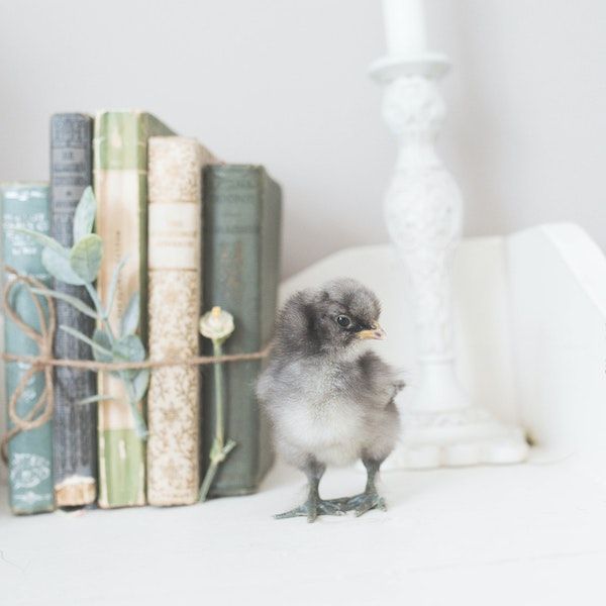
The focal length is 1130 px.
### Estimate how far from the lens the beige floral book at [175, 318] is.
0.499 m

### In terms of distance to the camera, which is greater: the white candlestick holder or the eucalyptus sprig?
The white candlestick holder

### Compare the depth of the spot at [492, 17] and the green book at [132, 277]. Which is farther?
The spot at [492, 17]

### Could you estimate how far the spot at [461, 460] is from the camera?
0.545 m

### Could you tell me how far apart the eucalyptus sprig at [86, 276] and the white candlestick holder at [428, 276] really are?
0.175 m

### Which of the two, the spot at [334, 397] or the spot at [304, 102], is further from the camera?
The spot at [304, 102]

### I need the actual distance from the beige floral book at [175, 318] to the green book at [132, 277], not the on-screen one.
0.026 m

